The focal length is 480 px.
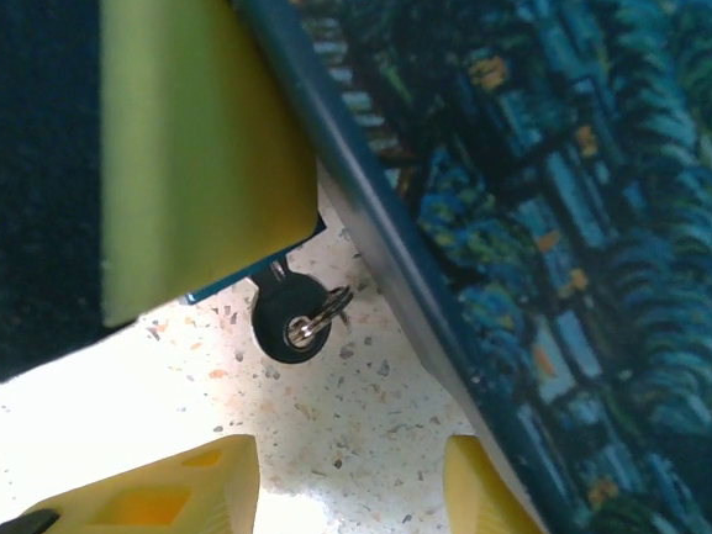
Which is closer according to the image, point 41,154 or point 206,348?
point 41,154

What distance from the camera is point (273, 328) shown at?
0.367 feet

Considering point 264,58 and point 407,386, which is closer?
point 264,58

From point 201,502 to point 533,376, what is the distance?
0.159 ft

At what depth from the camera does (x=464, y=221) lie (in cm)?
4.2

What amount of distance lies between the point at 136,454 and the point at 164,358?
0.024m

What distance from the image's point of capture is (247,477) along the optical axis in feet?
0.274

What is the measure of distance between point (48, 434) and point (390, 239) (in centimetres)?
11.1

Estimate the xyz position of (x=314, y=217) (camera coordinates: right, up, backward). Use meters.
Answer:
(-0.006, 0.007, -0.069)

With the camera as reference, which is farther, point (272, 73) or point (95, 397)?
point (95, 397)

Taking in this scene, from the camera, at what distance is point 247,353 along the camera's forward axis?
0.114 meters

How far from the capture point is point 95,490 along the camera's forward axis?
0.068 metres

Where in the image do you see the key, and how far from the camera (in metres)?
[296, 326], 0.112 metres

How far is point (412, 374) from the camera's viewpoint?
4.61 inches

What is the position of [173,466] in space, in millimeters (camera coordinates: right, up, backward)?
(-29, -32, -75)

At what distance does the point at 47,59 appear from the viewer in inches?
1.27

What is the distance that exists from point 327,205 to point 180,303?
0.042m

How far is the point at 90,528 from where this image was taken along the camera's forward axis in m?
0.058
